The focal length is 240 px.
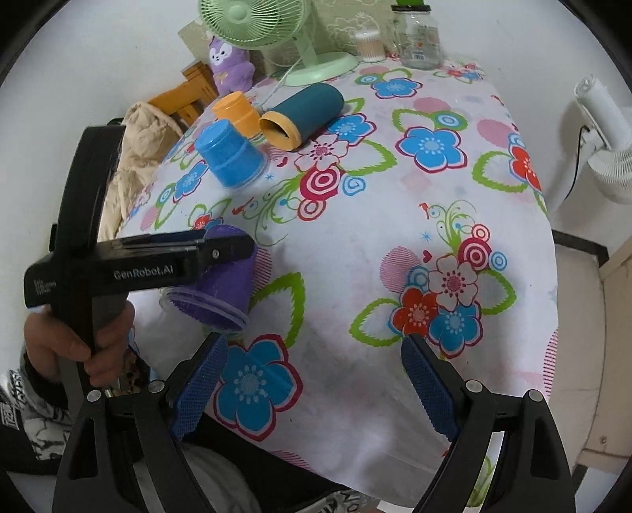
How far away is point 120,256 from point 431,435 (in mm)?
218

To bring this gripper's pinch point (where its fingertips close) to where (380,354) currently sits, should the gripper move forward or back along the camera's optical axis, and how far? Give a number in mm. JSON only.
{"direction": "forward", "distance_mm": 30}

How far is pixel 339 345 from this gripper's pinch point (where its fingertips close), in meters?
0.050

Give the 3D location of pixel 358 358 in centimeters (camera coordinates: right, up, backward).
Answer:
(3.2, -6.3, -16.4)

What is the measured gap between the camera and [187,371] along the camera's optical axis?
78 millimetres

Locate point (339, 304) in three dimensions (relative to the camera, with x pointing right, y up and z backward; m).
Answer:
(0.019, -0.027, -0.186)

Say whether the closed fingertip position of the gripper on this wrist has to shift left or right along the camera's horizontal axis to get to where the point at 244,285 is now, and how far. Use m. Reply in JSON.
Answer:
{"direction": "left", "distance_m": 0.053}

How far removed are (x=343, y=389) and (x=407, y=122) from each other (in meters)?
0.301

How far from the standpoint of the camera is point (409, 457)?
0.393 ft

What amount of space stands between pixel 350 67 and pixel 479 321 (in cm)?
51.0

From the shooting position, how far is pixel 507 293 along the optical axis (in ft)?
0.461

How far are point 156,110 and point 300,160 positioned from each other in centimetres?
84.1

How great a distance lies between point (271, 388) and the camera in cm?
17.4

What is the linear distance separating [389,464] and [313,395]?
3.07 inches

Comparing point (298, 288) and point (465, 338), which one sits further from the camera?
point (298, 288)

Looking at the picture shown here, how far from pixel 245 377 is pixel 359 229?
0.159 metres

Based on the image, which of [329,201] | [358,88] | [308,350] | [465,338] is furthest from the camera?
[358,88]

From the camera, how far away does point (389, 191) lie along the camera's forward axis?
0.698 ft

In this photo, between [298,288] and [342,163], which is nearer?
[298,288]

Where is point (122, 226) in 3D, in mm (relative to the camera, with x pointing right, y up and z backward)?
(-435, 100, -420)

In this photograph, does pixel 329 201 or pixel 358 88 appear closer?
pixel 329 201

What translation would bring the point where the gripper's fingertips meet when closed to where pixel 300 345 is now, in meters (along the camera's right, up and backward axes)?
(-0.012, -0.022, -0.053)

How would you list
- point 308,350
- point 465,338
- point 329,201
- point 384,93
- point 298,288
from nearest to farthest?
point 465,338 → point 308,350 → point 298,288 → point 329,201 → point 384,93

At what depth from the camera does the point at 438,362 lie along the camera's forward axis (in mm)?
82

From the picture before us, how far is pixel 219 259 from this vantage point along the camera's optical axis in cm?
15.4

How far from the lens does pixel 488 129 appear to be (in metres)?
0.205

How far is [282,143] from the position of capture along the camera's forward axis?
0.298m
